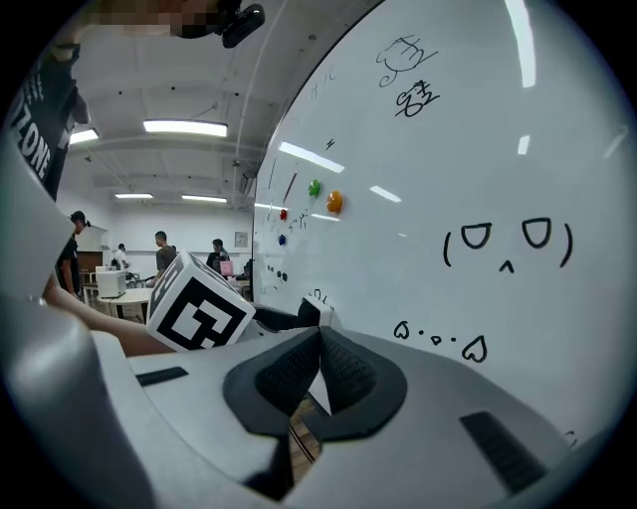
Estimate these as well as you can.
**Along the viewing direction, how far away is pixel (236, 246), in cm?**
About 448cm from the camera.

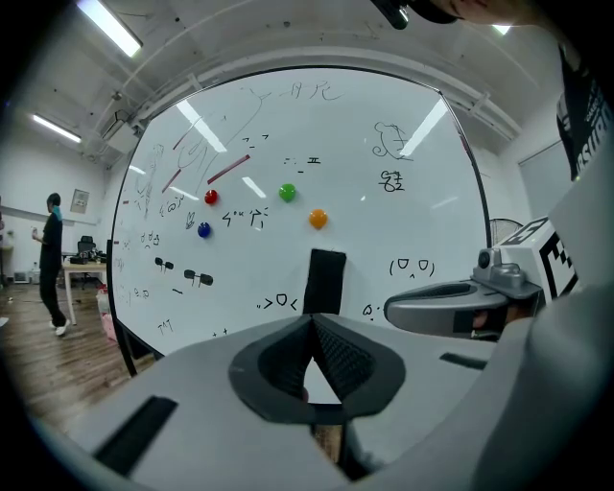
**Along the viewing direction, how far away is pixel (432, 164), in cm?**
About 23cm from the camera.

